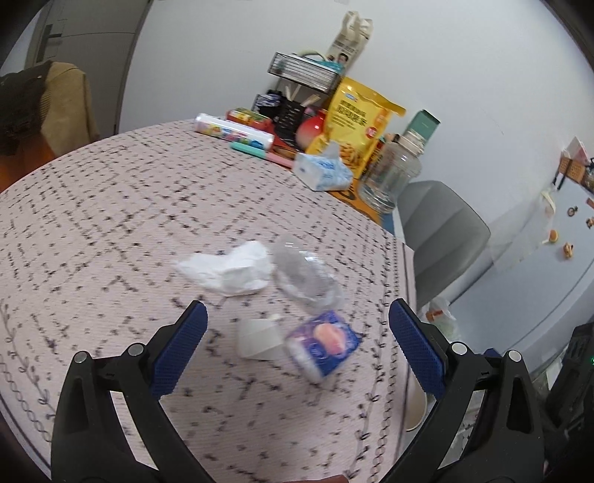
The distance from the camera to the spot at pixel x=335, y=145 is 481 millimeters.
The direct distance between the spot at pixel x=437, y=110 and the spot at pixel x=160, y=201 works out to 992 millimeters.
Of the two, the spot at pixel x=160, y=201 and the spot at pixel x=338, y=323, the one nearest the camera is the spot at pixel x=338, y=323.
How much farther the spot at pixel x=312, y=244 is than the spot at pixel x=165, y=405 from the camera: 234 millimeters.
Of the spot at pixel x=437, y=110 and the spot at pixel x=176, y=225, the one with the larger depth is the spot at pixel x=437, y=110.
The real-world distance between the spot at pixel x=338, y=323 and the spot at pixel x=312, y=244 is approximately 145 millimeters.
